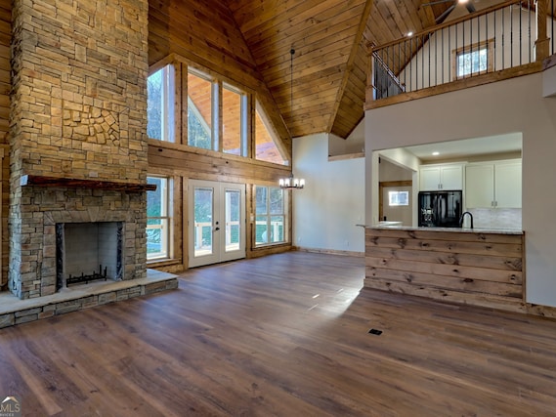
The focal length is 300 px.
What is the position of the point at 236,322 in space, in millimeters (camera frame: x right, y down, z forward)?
(-488, 1351, 3494)

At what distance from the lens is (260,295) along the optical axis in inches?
181

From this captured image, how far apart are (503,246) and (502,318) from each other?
36.7 inches

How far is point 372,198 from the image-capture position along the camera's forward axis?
5084 millimetres

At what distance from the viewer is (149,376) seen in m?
2.37

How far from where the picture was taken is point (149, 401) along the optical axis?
207 cm

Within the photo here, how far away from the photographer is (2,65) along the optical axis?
4.02 metres

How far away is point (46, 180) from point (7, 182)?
0.99 metres

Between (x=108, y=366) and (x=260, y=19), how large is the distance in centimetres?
749

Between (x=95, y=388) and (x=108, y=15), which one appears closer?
(x=95, y=388)

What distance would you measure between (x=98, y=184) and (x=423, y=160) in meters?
6.77

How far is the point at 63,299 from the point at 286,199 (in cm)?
652

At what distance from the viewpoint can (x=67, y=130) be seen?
162 inches

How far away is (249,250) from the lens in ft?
26.0

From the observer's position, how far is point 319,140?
894 cm

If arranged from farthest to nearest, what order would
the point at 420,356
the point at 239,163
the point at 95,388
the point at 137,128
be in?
the point at 239,163, the point at 137,128, the point at 420,356, the point at 95,388

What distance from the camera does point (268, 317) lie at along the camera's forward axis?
12.0 ft

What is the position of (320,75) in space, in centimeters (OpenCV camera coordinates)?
(106, -338, 756)

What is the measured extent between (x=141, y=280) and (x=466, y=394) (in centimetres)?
442

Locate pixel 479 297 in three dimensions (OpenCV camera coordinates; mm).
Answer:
(2753, 1218, 4125)

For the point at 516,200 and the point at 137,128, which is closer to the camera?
the point at 137,128

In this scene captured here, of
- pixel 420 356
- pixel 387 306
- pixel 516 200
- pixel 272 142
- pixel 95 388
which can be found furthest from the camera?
pixel 272 142

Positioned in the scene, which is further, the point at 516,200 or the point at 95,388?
the point at 516,200
